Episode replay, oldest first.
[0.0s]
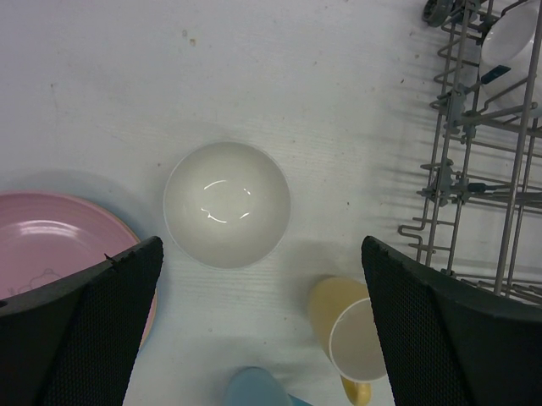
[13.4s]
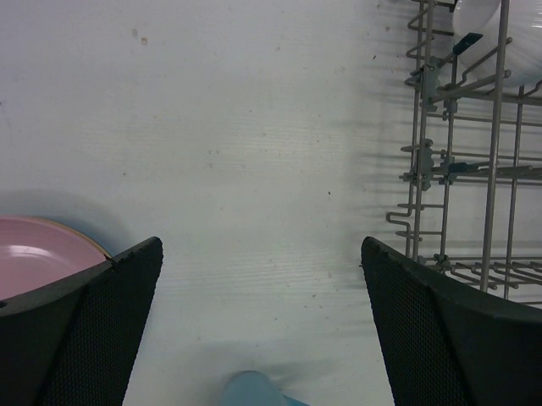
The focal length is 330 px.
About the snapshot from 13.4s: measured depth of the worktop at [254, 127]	34.9 centimetres
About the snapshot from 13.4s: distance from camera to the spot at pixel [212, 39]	33.3 centimetres
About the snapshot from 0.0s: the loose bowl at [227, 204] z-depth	35.7 centimetres
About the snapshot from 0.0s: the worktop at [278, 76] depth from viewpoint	35.8 centimetres
